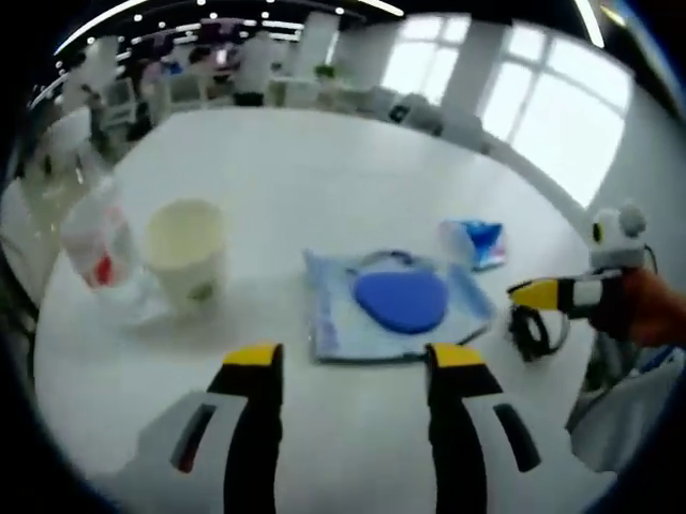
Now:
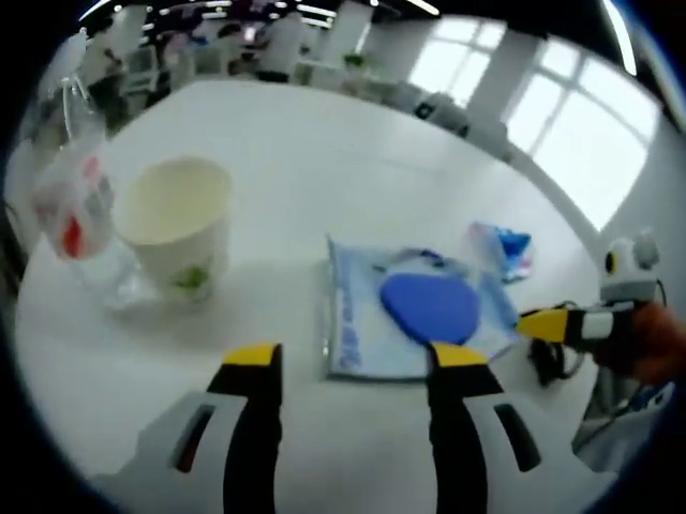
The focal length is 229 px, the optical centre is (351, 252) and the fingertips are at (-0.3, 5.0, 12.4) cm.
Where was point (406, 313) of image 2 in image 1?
[379, 306]
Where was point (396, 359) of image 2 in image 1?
[371, 343]
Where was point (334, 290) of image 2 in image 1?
[314, 293]
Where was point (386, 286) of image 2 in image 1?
[359, 286]
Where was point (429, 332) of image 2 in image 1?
[400, 320]
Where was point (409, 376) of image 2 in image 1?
[384, 357]
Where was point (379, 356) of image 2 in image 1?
[356, 342]
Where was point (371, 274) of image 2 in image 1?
[345, 277]
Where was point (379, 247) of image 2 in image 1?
[351, 254]
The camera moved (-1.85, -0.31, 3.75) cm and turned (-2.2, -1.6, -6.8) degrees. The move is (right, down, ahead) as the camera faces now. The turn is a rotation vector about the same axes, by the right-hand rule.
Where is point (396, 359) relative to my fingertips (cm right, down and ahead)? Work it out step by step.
Same point in image 1: (371, 343)
Lens distortion: too large to triangulate
Depth ≈ 14.6 cm
Right of the camera ≈ 3.1 cm
Down from the camera ≈ 7.5 cm
Offset = (right, down, depth) − fingertips = (3.1, 7.5, 14.6) − (-0.3, 5.0, 12.4) = (3.4, 2.5, 2.2) cm
Between the fingers? no
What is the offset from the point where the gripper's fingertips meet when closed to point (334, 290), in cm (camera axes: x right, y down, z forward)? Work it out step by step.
Same point in image 1: (314, 293)
Lens distortion: small
Corrected for the turn = (314, 293) rotated by (2.2, 1.6, 6.8) degrees = (317, 280)
Shift in x = 317 − 334 = -17 px
Pixels from centre = 317 − 351 = -34 px
Depth = (focal length × move right − pixels from centre × move ahead) / shift = (229 × (-1.85) − (-34) × 3.75) / (-17) = (-423.65 − (-127.5)) / (-17) = -296.15 / (-17) = 17.4 cm
Right of the camera = (x − centre x) × depth / focal length = (334 − 351) × 17.4 / 229 = -1.3 cm
Down from the camera = (y − centre y) × depth / focal length = (290 − 252) × 17.4 / 229 = 2.9 cm
Offset = (right, down, depth) − fingertips = (-1.3, 2.9, 17.4) − (-0.3, 5.0, 12.4) = (-1.0, -2.1, 5.0) cm
Between the fingers? no
